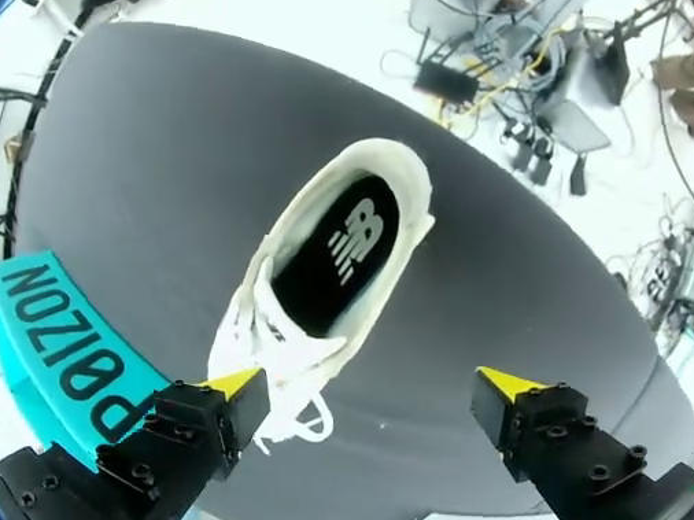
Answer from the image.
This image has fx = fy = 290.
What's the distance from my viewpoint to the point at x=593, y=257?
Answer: 22.4 centimetres.
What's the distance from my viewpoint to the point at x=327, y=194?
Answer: 18.0 centimetres.
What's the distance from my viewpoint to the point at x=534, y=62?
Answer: 62.0 centimetres.
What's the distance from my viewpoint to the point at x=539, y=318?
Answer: 23.9 centimetres.
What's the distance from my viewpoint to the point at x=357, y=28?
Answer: 88.3 centimetres.
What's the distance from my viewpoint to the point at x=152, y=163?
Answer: 25.5 centimetres.
